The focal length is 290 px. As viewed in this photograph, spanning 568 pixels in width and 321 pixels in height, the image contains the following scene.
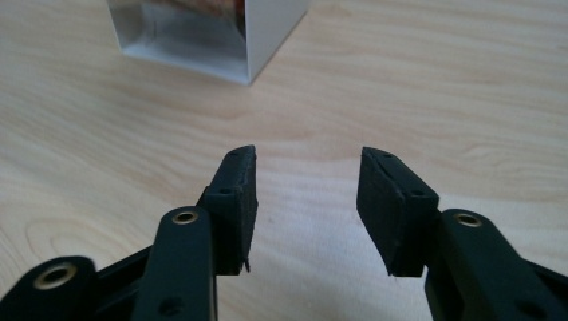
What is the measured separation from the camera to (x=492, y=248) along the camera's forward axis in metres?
0.060

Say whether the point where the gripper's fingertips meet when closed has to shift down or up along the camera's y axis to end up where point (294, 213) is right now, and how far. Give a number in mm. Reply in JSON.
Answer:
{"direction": "down", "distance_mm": 23}

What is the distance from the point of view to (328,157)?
18.4 cm

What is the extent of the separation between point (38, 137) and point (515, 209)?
0.312 meters

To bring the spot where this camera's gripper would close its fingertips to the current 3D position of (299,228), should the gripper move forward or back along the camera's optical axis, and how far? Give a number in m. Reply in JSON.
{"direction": "forward", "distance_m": 0.045}

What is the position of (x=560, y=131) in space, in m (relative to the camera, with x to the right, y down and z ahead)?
(0.178, -0.018, 0.186)

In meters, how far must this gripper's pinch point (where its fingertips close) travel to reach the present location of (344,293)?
0.065

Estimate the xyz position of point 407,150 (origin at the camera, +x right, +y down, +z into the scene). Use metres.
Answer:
(0.079, -0.006, 0.184)

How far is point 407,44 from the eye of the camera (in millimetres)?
251

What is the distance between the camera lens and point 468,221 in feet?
0.229

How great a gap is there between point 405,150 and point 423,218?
0.395 ft

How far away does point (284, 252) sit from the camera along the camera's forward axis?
0.492 ft

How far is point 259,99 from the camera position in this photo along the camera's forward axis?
0.220 meters

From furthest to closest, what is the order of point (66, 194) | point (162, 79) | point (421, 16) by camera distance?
point (421, 16) → point (162, 79) → point (66, 194)

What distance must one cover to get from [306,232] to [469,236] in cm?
9.9

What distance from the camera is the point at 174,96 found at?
227mm

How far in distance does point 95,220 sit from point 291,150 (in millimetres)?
123

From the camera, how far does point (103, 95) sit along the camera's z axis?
0.766 feet

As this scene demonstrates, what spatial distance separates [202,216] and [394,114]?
0.560ft

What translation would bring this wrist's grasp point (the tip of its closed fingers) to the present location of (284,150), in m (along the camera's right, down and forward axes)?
(-0.008, -0.013, 0.077)

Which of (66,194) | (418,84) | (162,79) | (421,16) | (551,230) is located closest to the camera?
(551,230)

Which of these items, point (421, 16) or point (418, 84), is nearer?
point (418, 84)

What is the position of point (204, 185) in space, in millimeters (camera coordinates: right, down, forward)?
(-48, 15, 177)

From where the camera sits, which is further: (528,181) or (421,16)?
(421,16)

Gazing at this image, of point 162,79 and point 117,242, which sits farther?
point 162,79

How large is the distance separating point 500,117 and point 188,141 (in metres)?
0.213

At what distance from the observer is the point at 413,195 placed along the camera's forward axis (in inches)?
2.82
